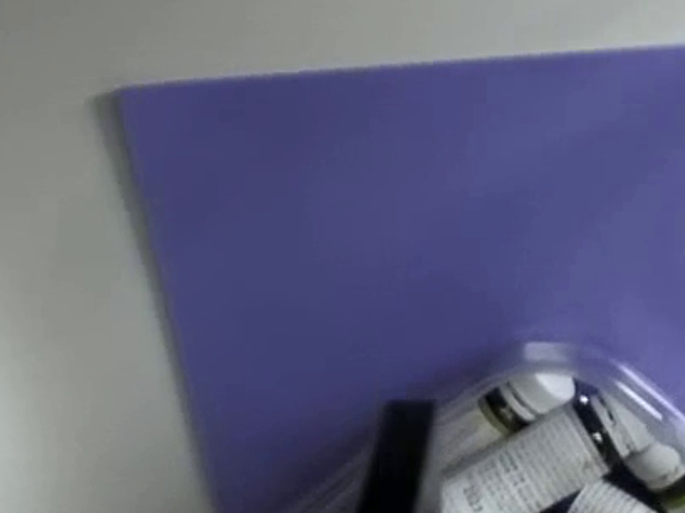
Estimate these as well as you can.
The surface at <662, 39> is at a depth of 33.7 cm.
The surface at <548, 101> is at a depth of 35.2 cm.
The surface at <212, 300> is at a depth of 40.6 cm.
